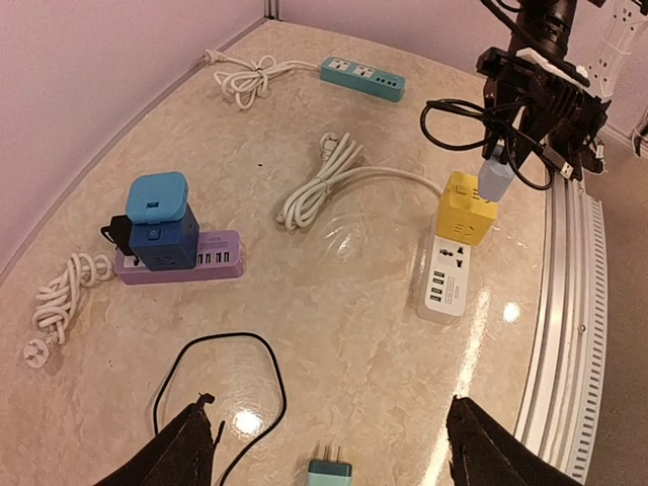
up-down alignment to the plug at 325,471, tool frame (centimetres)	22.9 down
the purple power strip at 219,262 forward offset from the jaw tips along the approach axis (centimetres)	28.1
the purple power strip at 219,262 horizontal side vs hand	left
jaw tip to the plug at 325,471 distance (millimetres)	251
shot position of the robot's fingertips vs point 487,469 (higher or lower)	higher
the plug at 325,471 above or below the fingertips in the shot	below
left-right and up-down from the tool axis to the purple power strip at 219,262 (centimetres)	11.9 to the left / 10.4 down
